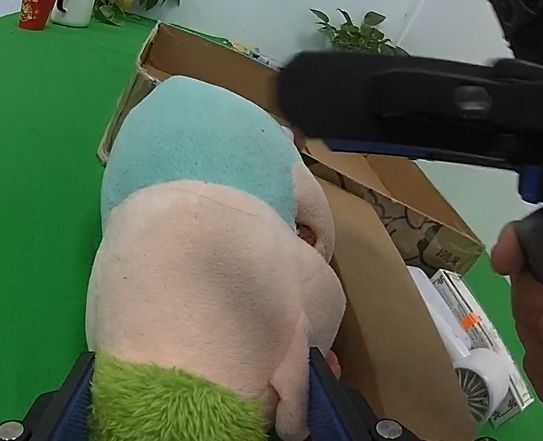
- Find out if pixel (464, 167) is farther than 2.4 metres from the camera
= no
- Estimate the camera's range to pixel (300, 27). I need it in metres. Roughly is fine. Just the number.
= 1.37
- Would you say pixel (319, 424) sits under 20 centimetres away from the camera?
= yes
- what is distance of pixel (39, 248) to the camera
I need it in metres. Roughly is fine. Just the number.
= 0.18
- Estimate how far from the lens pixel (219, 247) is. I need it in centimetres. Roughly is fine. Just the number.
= 11
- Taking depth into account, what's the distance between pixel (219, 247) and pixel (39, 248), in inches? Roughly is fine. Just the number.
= 5
